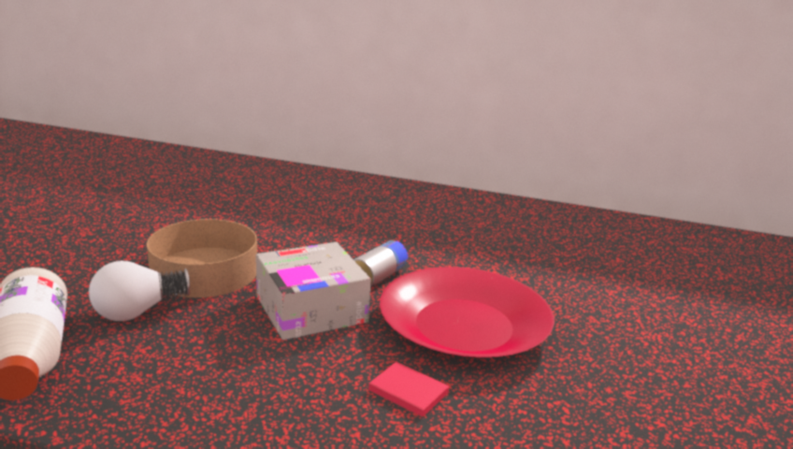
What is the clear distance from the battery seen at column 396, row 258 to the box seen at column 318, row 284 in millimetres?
12
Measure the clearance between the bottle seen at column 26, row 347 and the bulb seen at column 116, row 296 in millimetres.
19
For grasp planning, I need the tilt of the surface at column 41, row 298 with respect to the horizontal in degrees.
32
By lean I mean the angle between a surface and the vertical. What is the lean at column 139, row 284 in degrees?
31
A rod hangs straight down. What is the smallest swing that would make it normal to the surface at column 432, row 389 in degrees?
0
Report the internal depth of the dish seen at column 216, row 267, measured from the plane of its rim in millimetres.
34
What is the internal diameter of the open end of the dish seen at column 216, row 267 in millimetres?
107
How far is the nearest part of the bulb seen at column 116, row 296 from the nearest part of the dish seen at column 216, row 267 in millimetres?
7
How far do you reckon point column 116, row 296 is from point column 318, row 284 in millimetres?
174
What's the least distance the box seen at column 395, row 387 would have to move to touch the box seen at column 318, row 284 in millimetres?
75
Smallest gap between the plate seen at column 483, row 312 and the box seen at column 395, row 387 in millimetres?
22
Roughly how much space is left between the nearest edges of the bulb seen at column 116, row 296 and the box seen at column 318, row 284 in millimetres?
64
